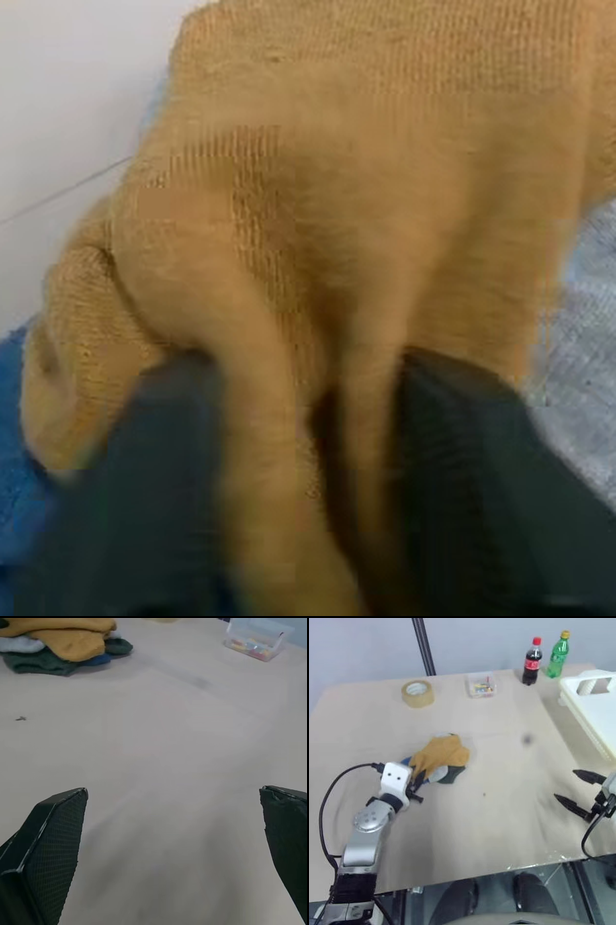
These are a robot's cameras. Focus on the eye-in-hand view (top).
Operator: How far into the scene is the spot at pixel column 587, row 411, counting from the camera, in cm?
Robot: 10.1 cm
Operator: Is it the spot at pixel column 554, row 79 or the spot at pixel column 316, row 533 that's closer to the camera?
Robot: the spot at pixel column 316, row 533
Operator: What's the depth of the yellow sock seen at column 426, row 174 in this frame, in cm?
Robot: 10.3 cm
